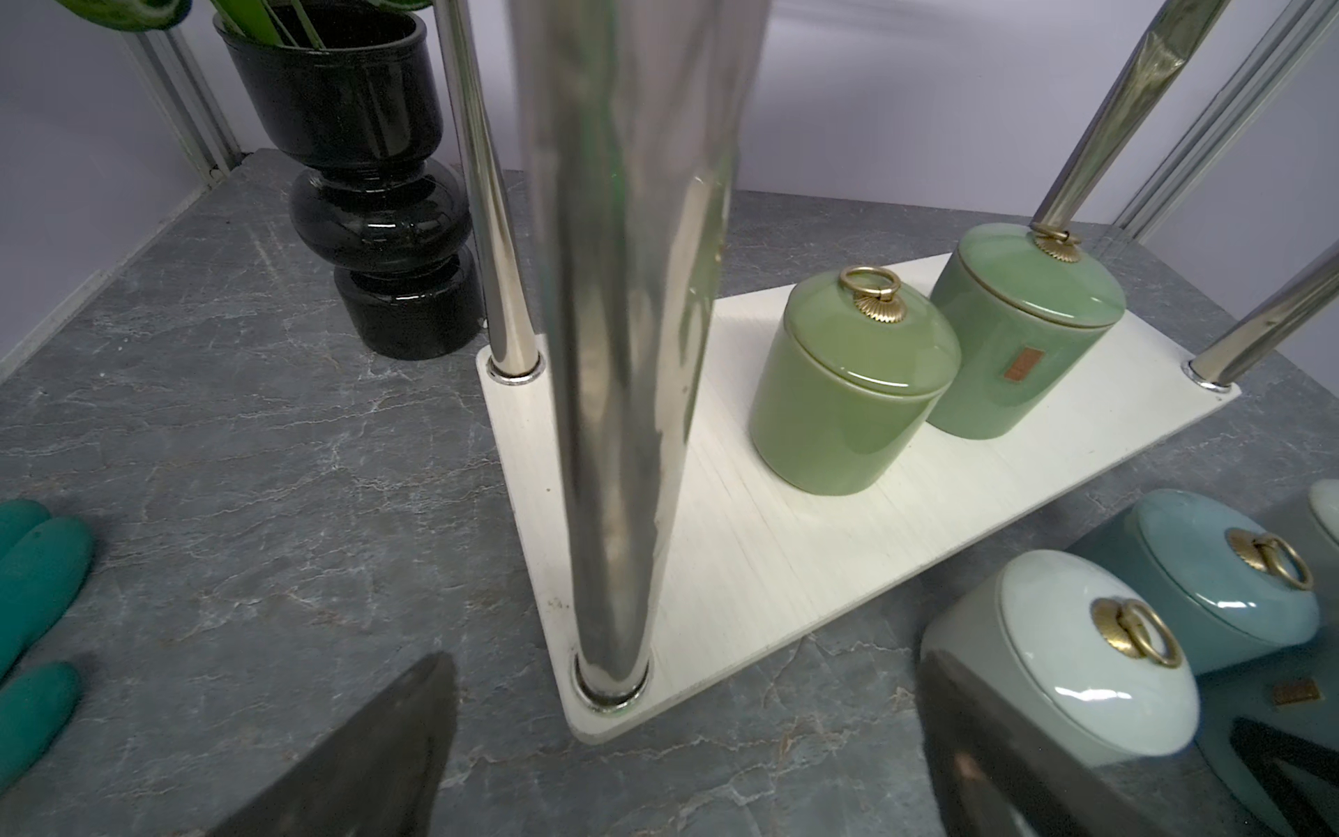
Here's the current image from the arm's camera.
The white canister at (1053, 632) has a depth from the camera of 0.182 m.
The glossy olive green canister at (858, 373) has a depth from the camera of 0.180 m.
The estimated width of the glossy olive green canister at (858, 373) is 0.068 m.
